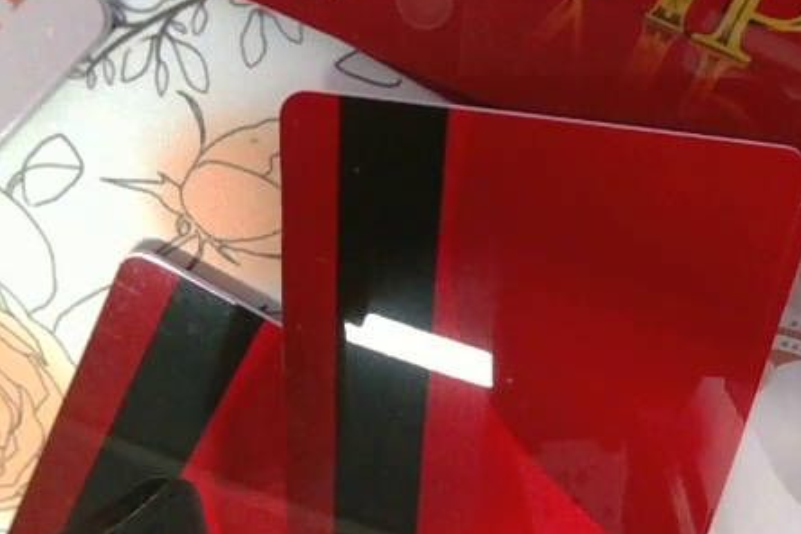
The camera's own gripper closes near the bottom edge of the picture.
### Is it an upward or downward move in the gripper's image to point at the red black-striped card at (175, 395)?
Up

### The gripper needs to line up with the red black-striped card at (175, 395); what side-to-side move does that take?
4.5 cm left

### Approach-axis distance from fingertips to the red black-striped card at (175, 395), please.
Approximately 0.8 cm

